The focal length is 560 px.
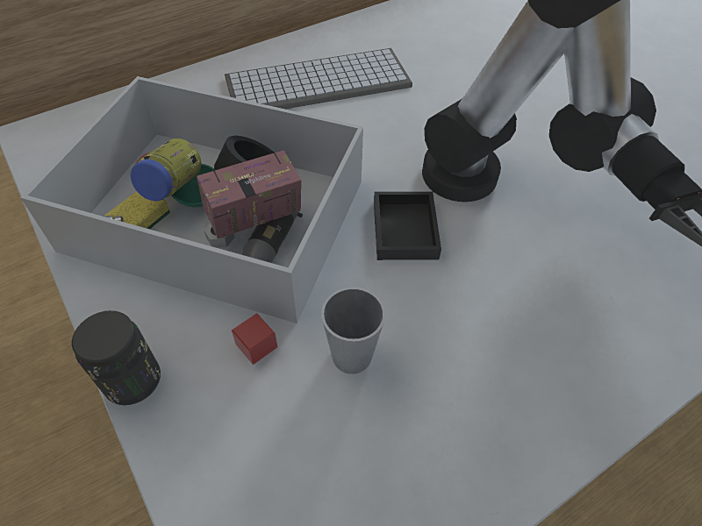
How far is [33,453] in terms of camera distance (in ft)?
4.328

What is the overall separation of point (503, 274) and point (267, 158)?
39.4 cm

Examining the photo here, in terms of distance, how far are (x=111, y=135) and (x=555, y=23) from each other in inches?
26.83

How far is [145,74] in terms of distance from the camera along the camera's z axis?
117.7cm

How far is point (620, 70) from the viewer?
27.19 inches

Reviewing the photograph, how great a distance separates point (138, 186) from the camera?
82.6 cm

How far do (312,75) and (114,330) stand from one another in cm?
68.9

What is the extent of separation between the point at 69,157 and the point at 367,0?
85.4 centimetres

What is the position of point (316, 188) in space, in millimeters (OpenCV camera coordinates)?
(-59, -126, 950)

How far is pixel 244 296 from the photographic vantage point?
0.781 meters

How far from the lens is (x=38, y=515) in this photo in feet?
4.055

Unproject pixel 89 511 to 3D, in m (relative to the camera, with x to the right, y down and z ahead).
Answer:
(-0.580, 0.553, 1.243)

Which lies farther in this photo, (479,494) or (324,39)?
(324,39)

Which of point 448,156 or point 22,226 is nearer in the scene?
point 448,156

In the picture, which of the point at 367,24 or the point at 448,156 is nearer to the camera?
the point at 448,156

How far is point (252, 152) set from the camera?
0.937 m

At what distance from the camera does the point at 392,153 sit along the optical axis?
1011 millimetres

